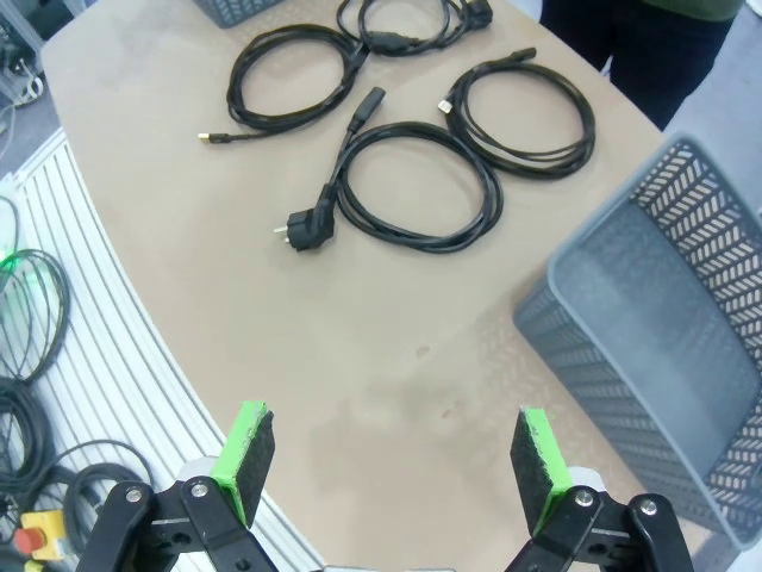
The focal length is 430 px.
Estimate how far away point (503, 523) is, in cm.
33.9
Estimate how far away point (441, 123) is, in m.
0.435
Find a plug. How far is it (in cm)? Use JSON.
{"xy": [307, 229], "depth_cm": 37.3}
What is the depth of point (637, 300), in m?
0.380
